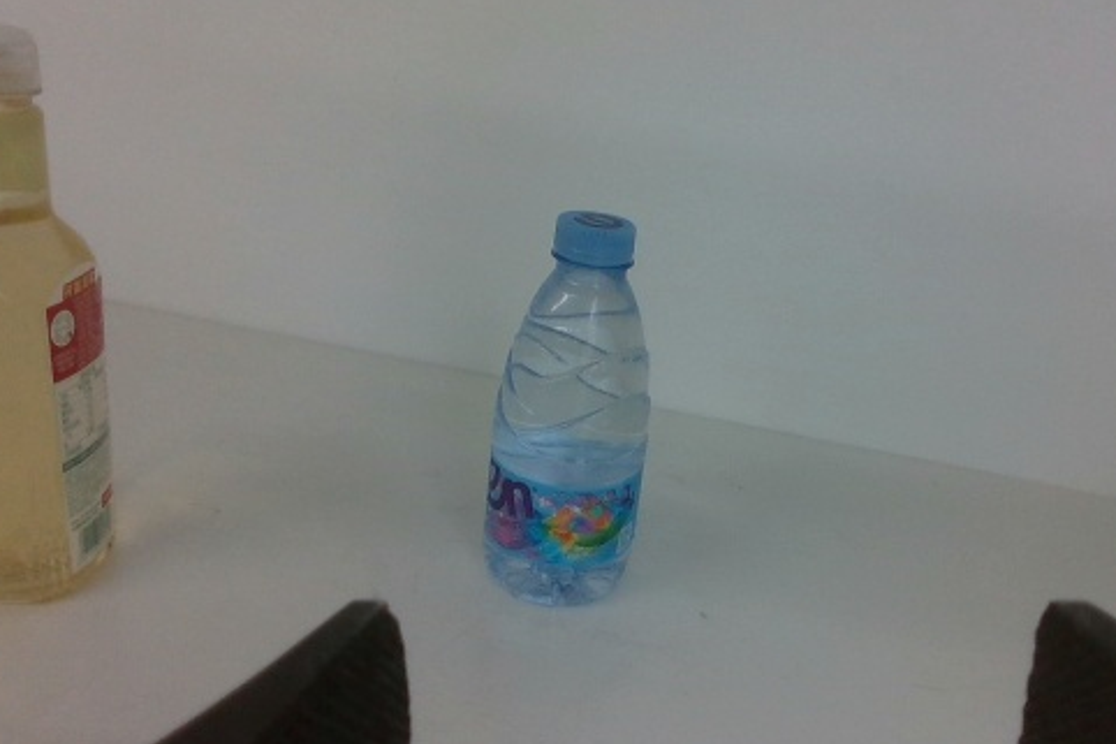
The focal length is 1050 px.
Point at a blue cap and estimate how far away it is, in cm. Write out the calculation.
Location: (593, 237)
Endpoints: (557, 234), (632, 245)
Size in the image = √((632 − 557)² + (245 − 234)²) = 76 px
Actual size ≈ 3.0 cm
Distance = focal length × actual size ÷ size in the image = 1050 × 3.0 ÷ 76 = 41.4 cm
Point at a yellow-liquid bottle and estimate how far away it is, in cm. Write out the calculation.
Location: (17, 390)
Endpoints: (19, 31), (19, 599)
Size in the image = 599 − 31 = 568 px
Actual size ≈ 20.8 cm
Distance = focal length × actual size ÷ size in the image = 1050 × 20.8 ÷ 568 = 38.5 cm
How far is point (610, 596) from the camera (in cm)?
47.3
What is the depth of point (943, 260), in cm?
62.8
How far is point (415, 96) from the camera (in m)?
0.630
